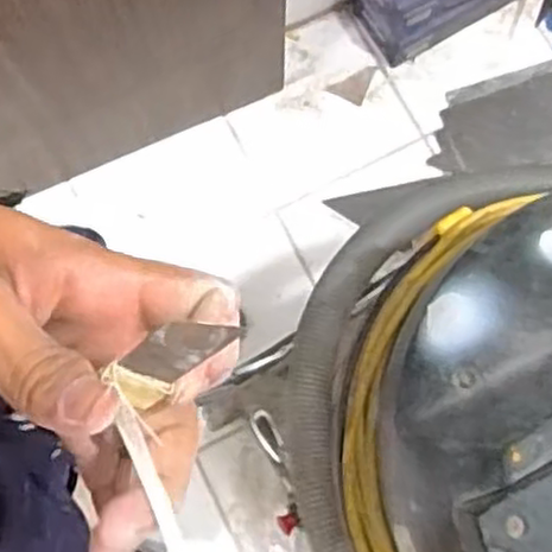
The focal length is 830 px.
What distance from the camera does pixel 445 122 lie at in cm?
156.8

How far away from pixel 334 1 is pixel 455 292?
113.3 centimetres

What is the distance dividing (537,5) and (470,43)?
0.491ft

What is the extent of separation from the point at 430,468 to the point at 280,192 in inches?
41.62

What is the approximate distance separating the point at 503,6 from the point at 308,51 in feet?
1.307

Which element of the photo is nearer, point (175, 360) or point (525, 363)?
point (175, 360)

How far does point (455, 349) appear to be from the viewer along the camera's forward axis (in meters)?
0.552

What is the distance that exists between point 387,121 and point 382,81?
0.082 meters

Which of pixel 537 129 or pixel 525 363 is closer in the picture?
pixel 525 363

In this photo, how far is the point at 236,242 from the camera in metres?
1.492

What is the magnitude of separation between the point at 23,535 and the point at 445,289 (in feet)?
1.014

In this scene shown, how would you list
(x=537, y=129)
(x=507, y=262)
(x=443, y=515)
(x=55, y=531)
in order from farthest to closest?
(x=537, y=129), (x=507, y=262), (x=443, y=515), (x=55, y=531)

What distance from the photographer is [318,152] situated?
155.7 cm

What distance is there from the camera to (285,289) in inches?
57.79

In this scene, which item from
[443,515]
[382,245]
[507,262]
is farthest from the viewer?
[382,245]

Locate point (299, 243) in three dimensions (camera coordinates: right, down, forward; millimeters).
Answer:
(43, -60, 1499)

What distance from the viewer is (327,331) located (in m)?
0.851

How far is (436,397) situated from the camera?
0.542m

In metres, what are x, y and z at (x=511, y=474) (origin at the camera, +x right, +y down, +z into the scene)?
(0.125, 0.104, 0.454)

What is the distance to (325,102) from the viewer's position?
5.172 feet

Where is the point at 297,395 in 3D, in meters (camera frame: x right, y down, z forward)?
(0.021, 0.117, 0.839)

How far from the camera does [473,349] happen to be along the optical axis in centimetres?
54.7

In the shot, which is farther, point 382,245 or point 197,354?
point 382,245
